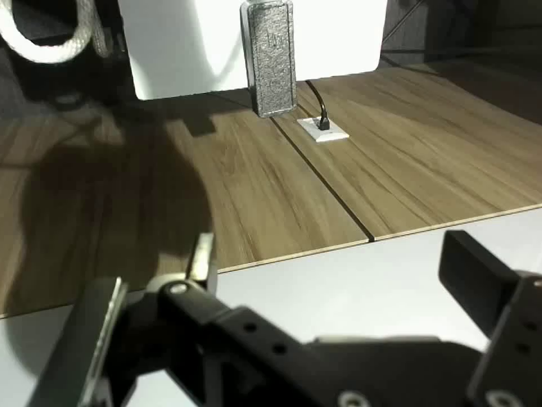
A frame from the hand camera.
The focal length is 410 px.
Depth reading at the spot at <108, 117>?
1) 0.661 meters
2) 0.371 meters
3) 1.178 meters
4) 0.208 meters
=> 3
I'd like the distance from the camera to the spot at <64, 290>.
1) 0.224 meters
2) 0.362 meters
3) 0.944 meters
4) 0.585 meters
=> 4
What depth does the camera see the spot at <426, 213> at?
1) 0.735 meters
2) 1.354 meters
=> 1
Please report the distance between the lens and the spot at <535, 265>.
1) 1.370 meters
2) 0.640 meters
=> 2
How much distance separates the camera from the spot at <192, 269>?
1) 0.126 meters
2) 0.256 meters
=> 1
